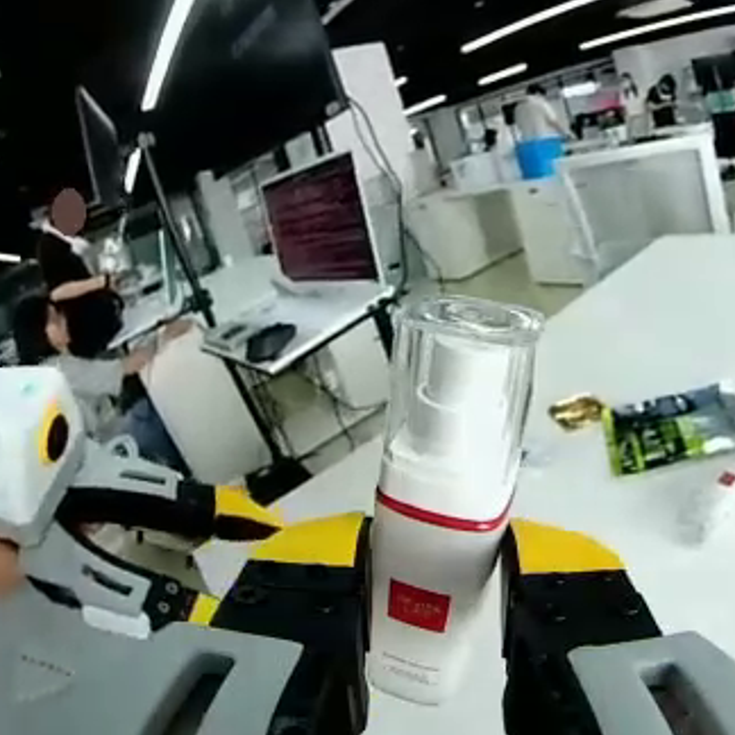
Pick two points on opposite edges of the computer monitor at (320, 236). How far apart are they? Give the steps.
Actual span: about 21.7 cm
Opposite edges: (304, 166), (331, 280)
Span in pixels = sqrt((331 - 304)^2 + (280 - 166)^2) = 117 px
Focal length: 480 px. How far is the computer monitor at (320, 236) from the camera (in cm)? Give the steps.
Distance = focal length * actual span / span in pixels = 480 * 21.7 / 117 = 89.0 cm
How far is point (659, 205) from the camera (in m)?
1.137
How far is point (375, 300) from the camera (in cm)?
76.4
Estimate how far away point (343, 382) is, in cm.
215.6
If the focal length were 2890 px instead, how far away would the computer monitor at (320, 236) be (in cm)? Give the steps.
Distance = focal length * actual span / span in pixels = 2890 * 21.7 / 117 = 536.0 cm
